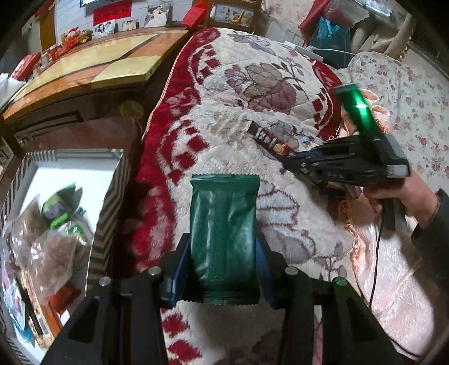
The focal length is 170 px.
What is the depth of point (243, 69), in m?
0.307
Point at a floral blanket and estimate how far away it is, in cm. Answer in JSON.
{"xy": [229, 79], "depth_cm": 31.3}
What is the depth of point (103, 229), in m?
0.126
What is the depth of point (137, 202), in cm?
19.1
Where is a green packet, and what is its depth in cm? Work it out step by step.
Location: (223, 200)
Edge pixels: (189, 239), (254, 239)
Span in the image = 254 - 189 = 65 px
True span ~ 4.3 cm
Depth = focal length * true span / span in the image = 170 * 4.3 / 65 = 11.2 cm
